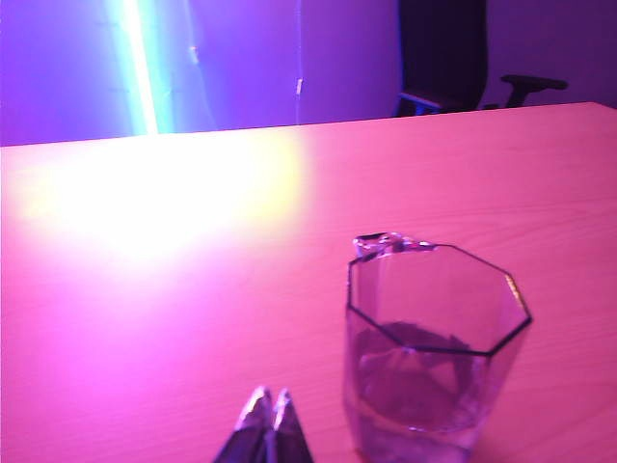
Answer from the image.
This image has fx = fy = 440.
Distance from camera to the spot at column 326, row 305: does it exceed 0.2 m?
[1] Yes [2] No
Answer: 1
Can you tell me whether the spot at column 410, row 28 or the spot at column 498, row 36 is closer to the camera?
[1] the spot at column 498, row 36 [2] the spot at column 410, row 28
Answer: 2
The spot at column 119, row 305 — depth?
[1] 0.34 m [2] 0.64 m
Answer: 1
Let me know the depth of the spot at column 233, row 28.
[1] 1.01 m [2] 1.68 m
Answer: 2
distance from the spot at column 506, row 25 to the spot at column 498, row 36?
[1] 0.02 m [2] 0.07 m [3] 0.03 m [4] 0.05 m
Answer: 4
